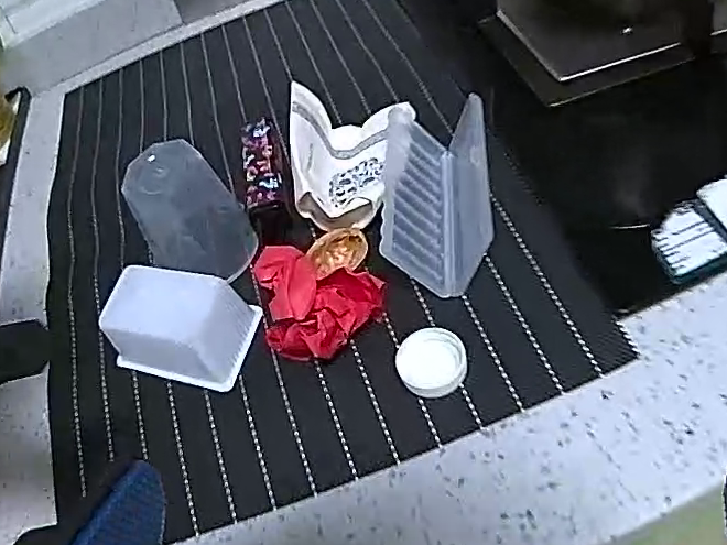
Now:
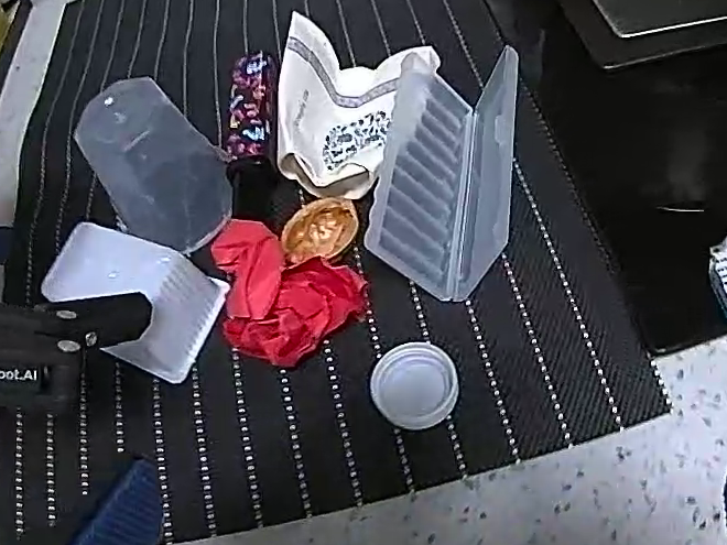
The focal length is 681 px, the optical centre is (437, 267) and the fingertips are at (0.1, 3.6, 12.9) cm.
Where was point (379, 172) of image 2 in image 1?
[382, 200]
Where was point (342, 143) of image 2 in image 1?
[343, 186]
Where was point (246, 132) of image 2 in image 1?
[262, 183]
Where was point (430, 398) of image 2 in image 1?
[445, 371]
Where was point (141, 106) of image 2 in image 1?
[178, 162]
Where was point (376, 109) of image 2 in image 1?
[368, 156]
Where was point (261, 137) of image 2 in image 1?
[275, 185]
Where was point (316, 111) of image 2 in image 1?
[320, 162]
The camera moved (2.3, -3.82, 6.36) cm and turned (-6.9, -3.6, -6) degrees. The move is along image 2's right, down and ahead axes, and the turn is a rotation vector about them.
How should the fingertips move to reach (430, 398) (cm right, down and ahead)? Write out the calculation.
Same point in image 1: (445, 371)
Lens distortion: small
With the camera's turn undone = (445, 371) rotated by (6.9, 3.6, 6) degrees = (481, 291)
Shift in y = 291 - 398 = -107 px
Pixels from centre = 291 - 267 = 24 px
Depth = (focal length * move down - pixels from centre * move ahead) / shift = (681 * (-3.82) - 24 * 6.36) / (-107) = (-2601.42 - 152.64) / (-107) = -2754.06 / (-107) = 25.7 cm
Right of the camera = (x - centre x) * depth / focal length = (430 - 437) * 25.7 / 681 = -0.3 cm
Down from the camera = (y - centre y) * depth / focal length = (398 - 267) * 25.7 / 681 = 4.9 cm
Offset = (right, down, depth) - fingertips = (-0.3, 4.9, 25.7) - (0.1, 3.6, 12.9) = (-0.4, 1.3, 12.8) cm
Between the fingers? no
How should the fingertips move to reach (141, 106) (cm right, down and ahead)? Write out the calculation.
Same point in image 1: (178, 162)
Lens distortion: too large to triangulate
Depth ~ 26.9 cm
Right of the camera ~ -12.8 cm
Down from the camera ~ -7.0 cm
Offset = (right, down, depth) - fingertips = (-12.8, -7.0, 26.9) - (0.1, 3.6, 12.9) = (-12.9, -10.6, 14.0) cm
Between the fingers? no
